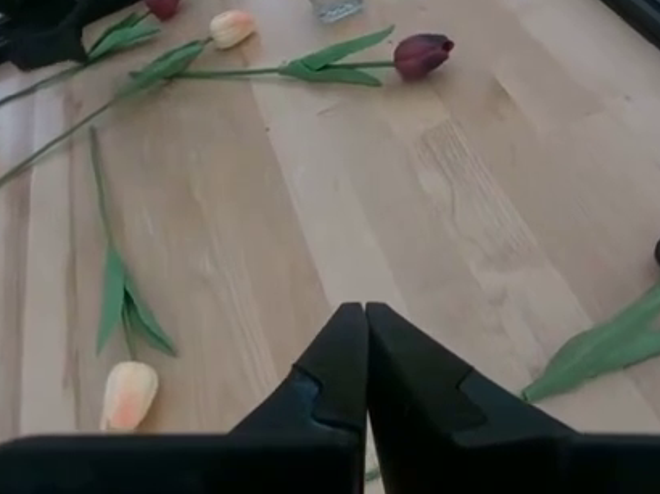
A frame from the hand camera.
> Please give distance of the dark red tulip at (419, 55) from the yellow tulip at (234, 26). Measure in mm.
202 millimetres.
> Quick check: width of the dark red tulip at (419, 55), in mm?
42 millimetres.
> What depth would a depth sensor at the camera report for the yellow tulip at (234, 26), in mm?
515 millimetres.
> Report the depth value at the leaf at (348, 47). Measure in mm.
445 millimetres.
